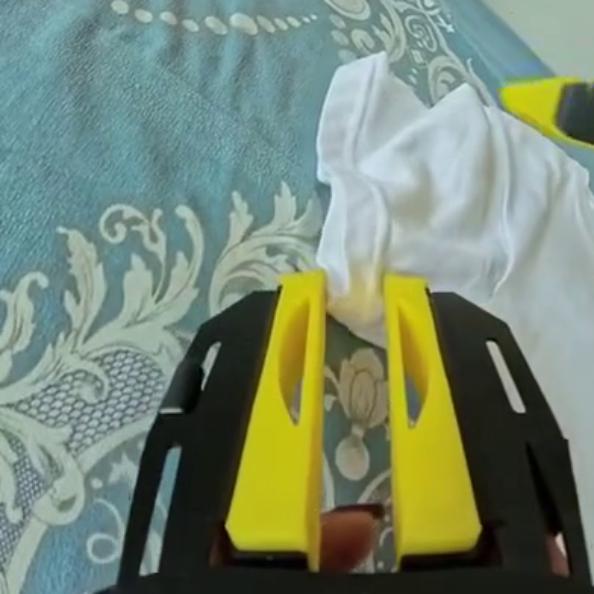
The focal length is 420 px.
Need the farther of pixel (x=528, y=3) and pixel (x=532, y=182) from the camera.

pixel (x=528, y=3)

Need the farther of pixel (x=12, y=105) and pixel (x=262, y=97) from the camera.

pixel (x=262, y=97)

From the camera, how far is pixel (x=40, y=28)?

approximately 190mm

